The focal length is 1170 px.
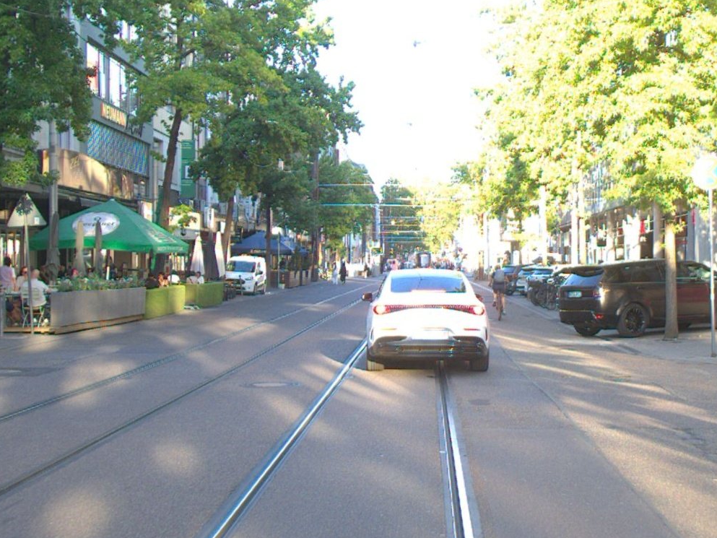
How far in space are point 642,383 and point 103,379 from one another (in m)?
7.41

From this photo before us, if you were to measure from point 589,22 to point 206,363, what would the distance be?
44.1ft

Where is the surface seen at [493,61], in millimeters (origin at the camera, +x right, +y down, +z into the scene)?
(6454, -9450, 55311)

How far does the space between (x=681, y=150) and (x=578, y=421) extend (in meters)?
14.8

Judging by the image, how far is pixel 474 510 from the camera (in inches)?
290

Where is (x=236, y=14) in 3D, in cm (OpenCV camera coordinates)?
(-429, -857, 4150)

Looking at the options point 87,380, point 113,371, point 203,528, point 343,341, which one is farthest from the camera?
point 343,341

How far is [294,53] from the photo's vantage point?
184 feet

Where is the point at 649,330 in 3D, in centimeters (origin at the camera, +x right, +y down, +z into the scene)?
(721, 146, 2846)

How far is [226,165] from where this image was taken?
54.0 meters

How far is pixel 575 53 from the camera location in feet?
86.0

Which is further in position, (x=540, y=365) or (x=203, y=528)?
(x=540, y=365)

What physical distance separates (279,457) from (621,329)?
726 inches

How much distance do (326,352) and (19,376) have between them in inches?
234

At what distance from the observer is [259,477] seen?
8652 millimetres

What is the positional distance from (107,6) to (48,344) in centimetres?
689

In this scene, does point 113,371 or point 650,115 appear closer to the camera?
point 113,371

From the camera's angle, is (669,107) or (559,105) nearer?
(669,107)

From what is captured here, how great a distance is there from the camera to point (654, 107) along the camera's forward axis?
24739mm

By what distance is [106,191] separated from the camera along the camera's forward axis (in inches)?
1663

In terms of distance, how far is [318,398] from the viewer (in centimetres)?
1404

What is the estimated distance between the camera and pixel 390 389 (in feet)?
48.3

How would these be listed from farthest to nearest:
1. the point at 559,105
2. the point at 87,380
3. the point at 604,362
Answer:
the point at 559,105 > the point at 604,362 > the point at 87,380
